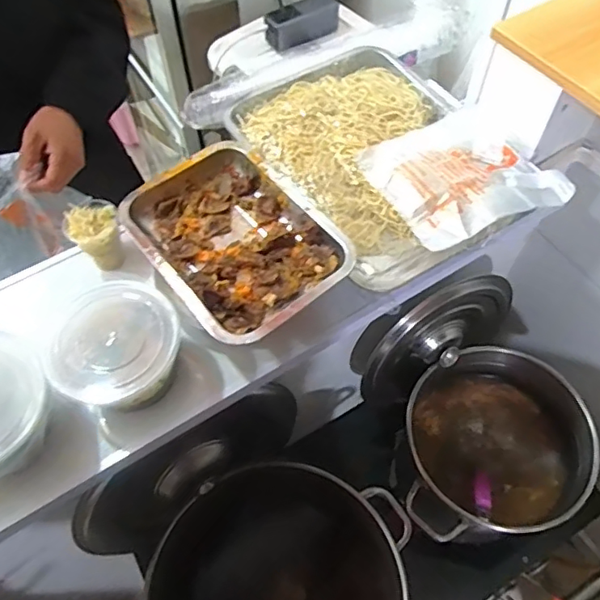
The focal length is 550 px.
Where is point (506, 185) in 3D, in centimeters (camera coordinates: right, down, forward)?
(26.0, -14.4, 68.9)

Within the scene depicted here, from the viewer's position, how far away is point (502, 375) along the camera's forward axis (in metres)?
1.06

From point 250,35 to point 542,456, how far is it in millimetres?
911

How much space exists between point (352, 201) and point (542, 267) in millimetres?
624

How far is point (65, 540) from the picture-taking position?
88.2 centimetres

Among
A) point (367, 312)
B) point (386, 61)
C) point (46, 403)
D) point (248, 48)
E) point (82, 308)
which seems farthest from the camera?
point (248, 48)

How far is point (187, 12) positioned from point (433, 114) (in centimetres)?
53.3

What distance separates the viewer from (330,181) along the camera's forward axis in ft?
2.40

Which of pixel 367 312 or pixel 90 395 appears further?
pixel 367 312

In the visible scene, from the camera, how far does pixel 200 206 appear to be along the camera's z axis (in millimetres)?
680

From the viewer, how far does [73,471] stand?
0.58m

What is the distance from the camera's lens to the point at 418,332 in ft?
2.94

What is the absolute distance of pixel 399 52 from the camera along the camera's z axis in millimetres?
866

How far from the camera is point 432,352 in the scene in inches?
37.15

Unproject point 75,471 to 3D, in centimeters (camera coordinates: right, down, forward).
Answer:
(-23.7, 18.0, 57.8)

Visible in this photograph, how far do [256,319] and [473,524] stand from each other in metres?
0.55

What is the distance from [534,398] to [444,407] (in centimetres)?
16.6

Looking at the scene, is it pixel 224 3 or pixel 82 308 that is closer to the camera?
pixel 82 308

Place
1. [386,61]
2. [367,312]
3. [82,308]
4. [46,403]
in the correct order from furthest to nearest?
[386,61] → [367,312] → [82,308] → [46,403]

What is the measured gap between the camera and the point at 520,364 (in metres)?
1.05

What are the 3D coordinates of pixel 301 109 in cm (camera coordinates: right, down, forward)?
(0.2, -26.8, 77.2)

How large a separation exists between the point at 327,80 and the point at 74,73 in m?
0.38

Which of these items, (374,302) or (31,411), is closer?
(31,411)
